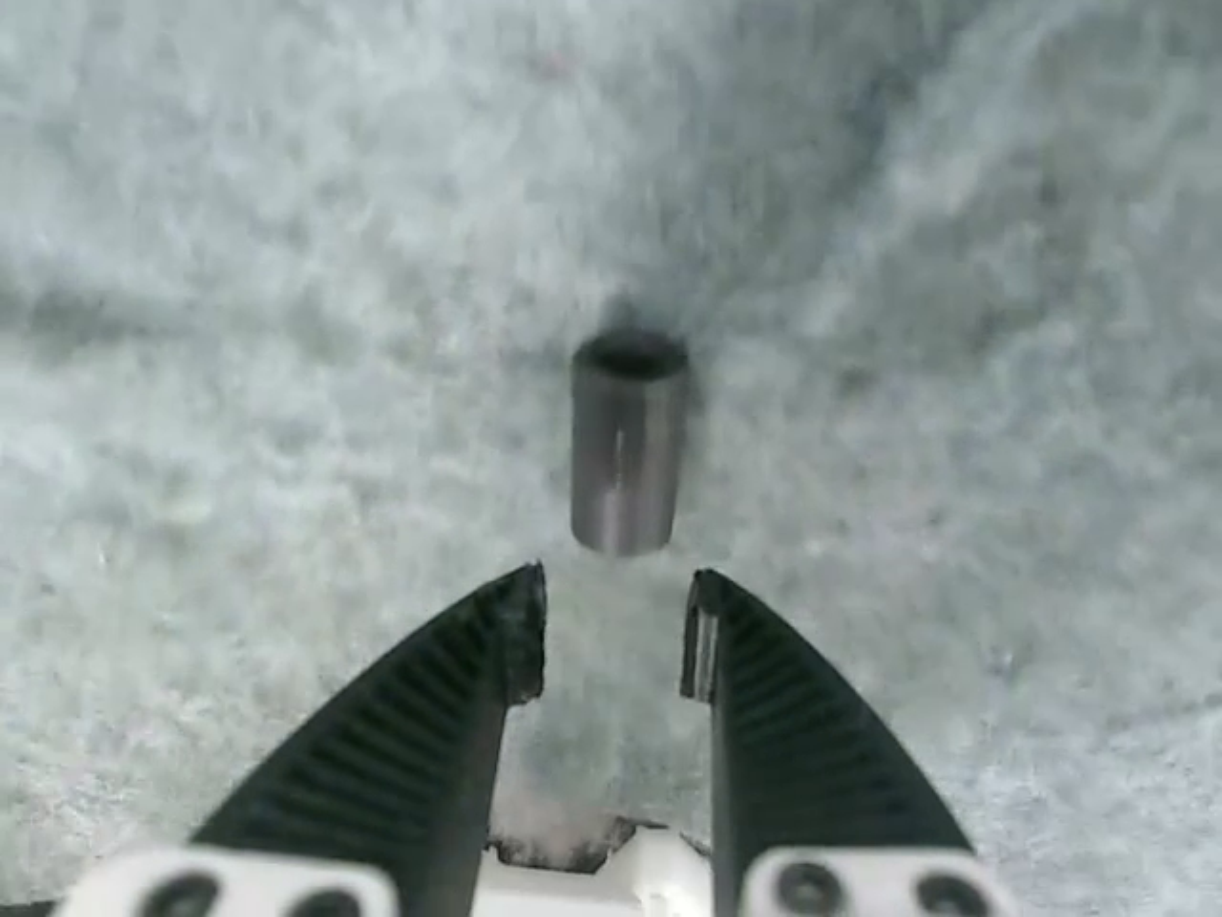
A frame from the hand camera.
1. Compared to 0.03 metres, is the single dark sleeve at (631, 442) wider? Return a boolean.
false
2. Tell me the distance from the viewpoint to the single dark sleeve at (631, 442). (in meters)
0.136
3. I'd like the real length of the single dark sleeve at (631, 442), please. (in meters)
0.039
